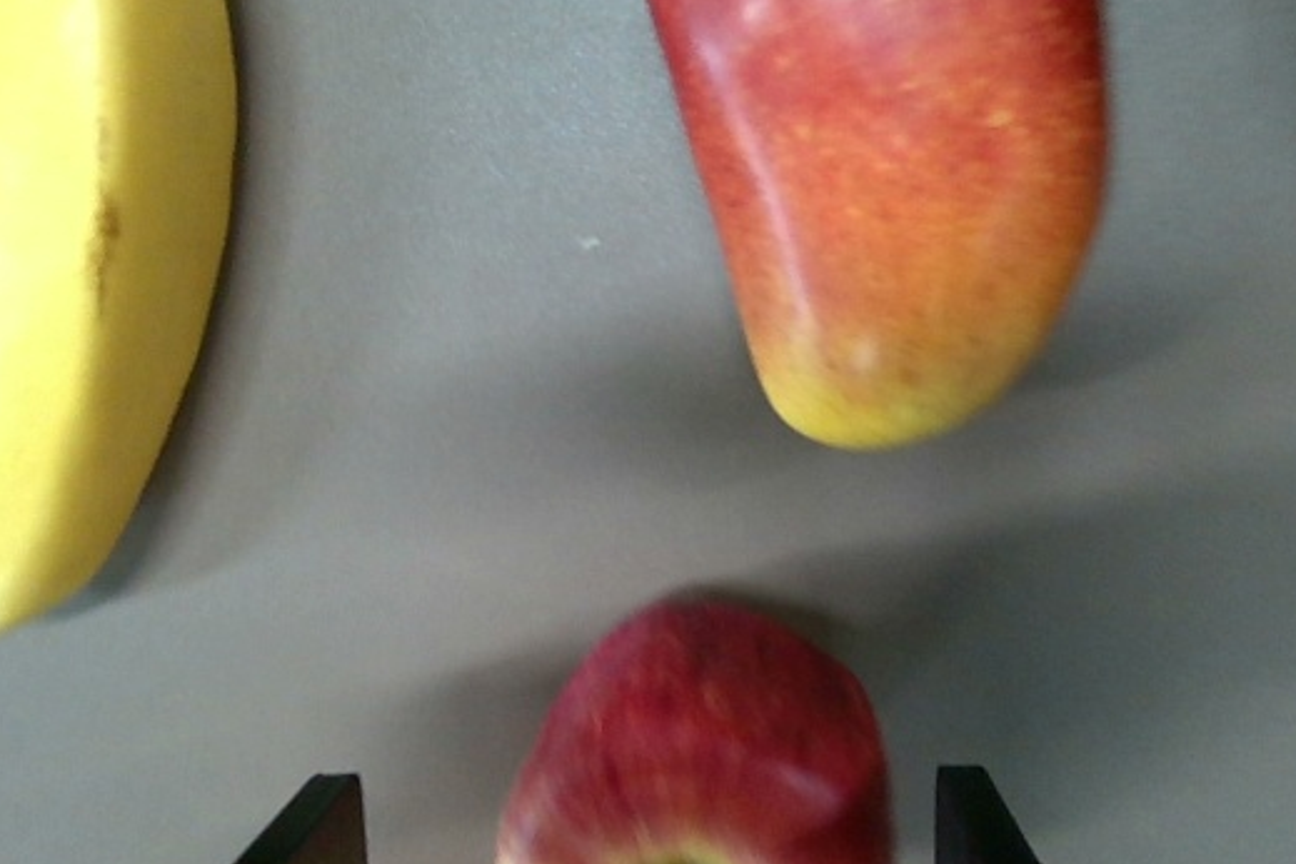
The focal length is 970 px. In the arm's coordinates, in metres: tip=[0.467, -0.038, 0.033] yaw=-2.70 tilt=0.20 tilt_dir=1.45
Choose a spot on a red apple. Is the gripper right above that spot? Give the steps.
Red apple: at (695, 832)
Spot straight below the gripper: (656, 791)
Gap right in the image ≈ 0.008 m
Gap up in the image ≈ 0.004 m
Image right, in the arm's axes = (cos(yaw), sin(yaw)) = (cos(-2.70), sin(-2.70)) = (-0.904, -0.427)
Image up, in the arm's axes = (-sin(yaw), cos(yaw)) = (0.427, -0.904)
Move = gap right × image right + gap up × image up = 0.008 × (-0.904, -0.427) + 0.004 × (0.427, -0.904) = (-0.006, -0.007) m
Goal = tip + move = (0.467, -0.038) + (-0.006, -0.007) = (0.461, -0.045) m
Distance to move = √((-0.006)² + (-0.007)²) = 0.009 m
Lined up (within 0.02 m)? 0.009 < 0.02, so yes
